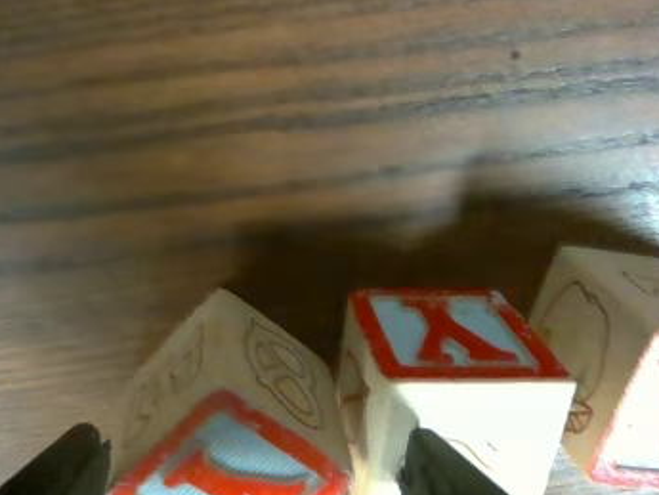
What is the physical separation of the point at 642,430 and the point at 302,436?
0.181 feet

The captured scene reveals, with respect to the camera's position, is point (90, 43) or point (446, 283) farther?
point (446, 283)

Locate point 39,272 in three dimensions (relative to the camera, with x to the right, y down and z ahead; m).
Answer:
(-0.055, 0.005, 0.112)

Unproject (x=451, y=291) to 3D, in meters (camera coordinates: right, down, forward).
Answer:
(0.023, 0.008, 0.122)

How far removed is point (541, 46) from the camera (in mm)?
110

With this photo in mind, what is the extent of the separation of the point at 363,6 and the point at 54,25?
51mm

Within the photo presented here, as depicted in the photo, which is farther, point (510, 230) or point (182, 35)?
point (510, 230)

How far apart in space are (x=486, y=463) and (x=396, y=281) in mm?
37

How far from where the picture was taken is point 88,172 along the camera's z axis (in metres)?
0.106

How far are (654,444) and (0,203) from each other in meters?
0.118

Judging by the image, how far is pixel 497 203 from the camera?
12.1cm

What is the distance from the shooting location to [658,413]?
0.105 metres

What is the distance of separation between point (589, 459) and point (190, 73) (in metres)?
0.093

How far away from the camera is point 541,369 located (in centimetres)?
10.2

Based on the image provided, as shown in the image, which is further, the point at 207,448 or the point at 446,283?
the point at 446,283

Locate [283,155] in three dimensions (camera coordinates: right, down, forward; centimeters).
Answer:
(-0.9, -1.6, 11.0)

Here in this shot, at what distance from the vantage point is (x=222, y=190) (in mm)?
111

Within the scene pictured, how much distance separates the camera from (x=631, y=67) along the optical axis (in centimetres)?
11.4

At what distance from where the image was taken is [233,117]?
0.348 feet

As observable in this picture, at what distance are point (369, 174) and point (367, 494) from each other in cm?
5.4

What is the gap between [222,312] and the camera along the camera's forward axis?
111mm
